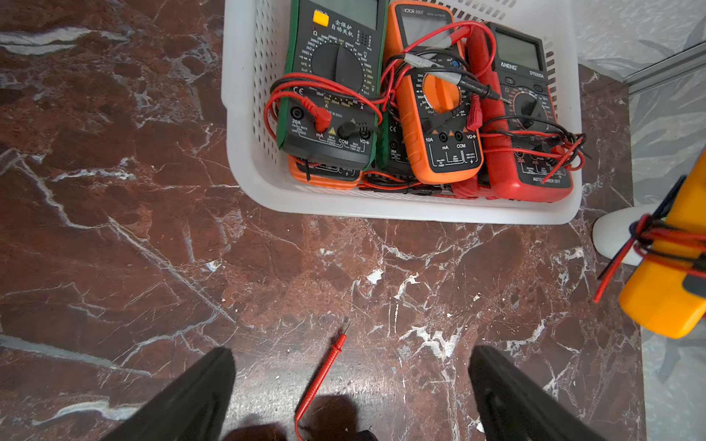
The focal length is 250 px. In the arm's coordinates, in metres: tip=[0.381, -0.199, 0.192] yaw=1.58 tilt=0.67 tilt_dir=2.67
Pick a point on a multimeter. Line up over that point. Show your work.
Multimeter: pixel (445, 153)
Spot straight below the gripper: (292, 289)
Offset right in the image ≈ 0.128 m
Offset up in the image ≈ 0.125 m
Image right, in the arm's axes = (cos(yaw), sin(yaw)) = (cos(1.58), sin(1.58)) = (-0.009, 1.000)
Image up, in the arm's axes = (-sin(yaw), cos(yaw)) = (-1.000, -0.009)
Move = offset right × image right + offset up × image up = 0.128 × (-0.009, 1.000) + 0.125 × (-1.000, -0.009) = (-0.126, 0.127) m
Goal = tip + move = (0.381, -0.199) + (-0.126, 0.127) = (0.255, -0.072) m
Length of the move = √((-0.126)² + 0.127²) = 0.179 m
Lined up to begin with (within 0.02 m)? 0.179 ≥ 0.02, so no
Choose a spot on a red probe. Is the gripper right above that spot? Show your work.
Red probe: pixel (337, 346)
Spot straight below the gripper: (292, 289)
Offset right in the image ≈ 0.046 m
Offset up in the image ≈ -0.057 m
Image right, in the arm's axes = (cos(yaw), sin(yaw)) = (cos(1.58), sin(1.58)) = (-0.009, 1.000)
Image up, in the arm's axes = (-sin(yaw), cos(yaw)) = (-1.000, -0.009)
Move = offset right × image right + offset up × image up = 0.046 × (-0.009, 1.000) + (-0.057) × (-1.000, -0.009) = (0.057, 0.047) m
Goal = tip + move = (0.381, -0.199) + (0.057, 0.047) = (0.438, -0.152) m
Length of the move = √(0.057² + 0.047²) = 0.074 m
Lined up (within 0.02 m)? 0.074 ≥ 0.02, so no
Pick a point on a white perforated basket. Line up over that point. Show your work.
White perforated basket: pixel (256, 35)
Spot straight below the gripper: (292, 289)
Offset right in the image ≈ -0.042 m
Offset up in the image ≈ 0.180 m
Image right, in the arm's axes = (cos(yaw), sin(yaw)) = (cos(1.58), sin(1.58)) = (-0.009, 1.000)
Image up, in the arm's axes = (-sin(yaw), cos(yaw)) = (-1.000, -0.009)
Move = offset right × image right + offset up × image up = -0.042 × (-0.009, 1.000) + 0.180 × (-1.000, -0.009) = (-0.180, -0.044) m
Goal = tip + move = (0.381, -0.199) + (-0.180, -0.044) = (0.201, -0.243) m
Length of the move = √((-0.180)² + (-0.044)²) = 0.185 m
Lined up to begin with (within 0.02 m)? 0.185 ≥ 0.02, so no
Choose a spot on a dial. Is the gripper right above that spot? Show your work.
Dial: pixel (334, 61)
Spot straight below the gripper: (292, 289)
Offset right in the image ≈ 0.017 m
Offset up in the image ≈ 0.181 m
Image right, in the arm's axes = (cos(yaw), sin(yaw)) = (cos(1.58), sin(1.58)) = (-0.009, 1.000)
Image up, in the arm's axes = (-sin(yaw), cos(yaw)) = (-1.000, -0.009)
Move = offset right × image right + offset up × image up = 0.017 × (-0.009, 1.000) + 0.181 × (-1.000, -0.009) = (-0.181, 0.015) m
Goal = tip + move = (0.381, -0.199) + (-0.181, 0.015) = (0.200, -0.184) m
Length of the move = √((-0.181)² + 0.015²) = 0.182 m
Lined up (within 0.02 m)? 0.182 ≥ 0.02, so no
